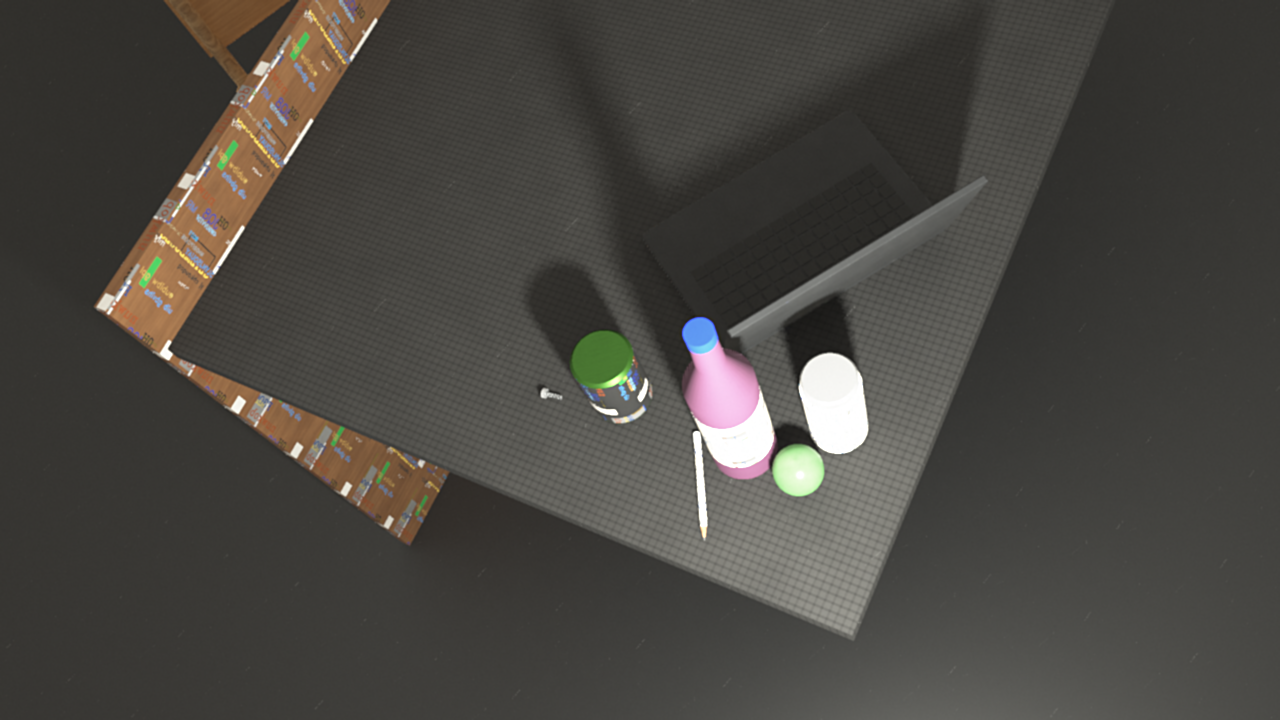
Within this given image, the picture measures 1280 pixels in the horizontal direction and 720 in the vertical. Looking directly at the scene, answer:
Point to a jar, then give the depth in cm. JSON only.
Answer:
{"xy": [834, 402], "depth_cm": 128.1}

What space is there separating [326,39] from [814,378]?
91.2 cm

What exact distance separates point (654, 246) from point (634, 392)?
0.741ft

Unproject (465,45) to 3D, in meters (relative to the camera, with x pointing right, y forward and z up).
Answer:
(-0.251, 1.788, 0.452)

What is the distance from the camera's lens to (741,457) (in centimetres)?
135.3

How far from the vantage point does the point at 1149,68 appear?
8.304 ft

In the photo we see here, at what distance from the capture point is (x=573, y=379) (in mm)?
1517

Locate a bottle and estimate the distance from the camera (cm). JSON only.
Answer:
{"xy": [727, 404], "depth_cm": 124.0}

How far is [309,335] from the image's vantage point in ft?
5.350

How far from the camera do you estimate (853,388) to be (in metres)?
1.283

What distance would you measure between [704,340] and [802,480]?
26.6 cm

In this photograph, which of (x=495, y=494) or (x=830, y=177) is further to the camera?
(x=495, y=494)

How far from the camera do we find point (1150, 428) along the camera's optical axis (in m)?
2.218

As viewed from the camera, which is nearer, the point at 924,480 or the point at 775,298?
the point at 775,298

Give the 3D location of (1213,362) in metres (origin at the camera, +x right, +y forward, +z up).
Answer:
(1.035, 2.244, -0.005)

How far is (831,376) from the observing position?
4.244ft

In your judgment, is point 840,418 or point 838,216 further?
point 838,216

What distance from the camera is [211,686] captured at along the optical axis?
7.880 ft

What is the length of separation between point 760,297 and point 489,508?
1.100 m
